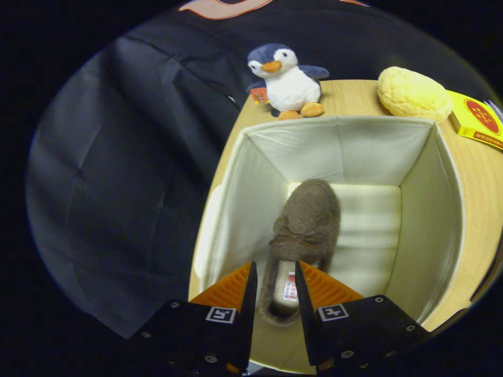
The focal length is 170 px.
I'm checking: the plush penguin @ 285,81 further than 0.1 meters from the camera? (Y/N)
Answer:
Y.
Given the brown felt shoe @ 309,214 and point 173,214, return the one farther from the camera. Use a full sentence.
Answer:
As for the brown felt shoe @ 309,214 and point 173,214, the farther away is point 173,214.
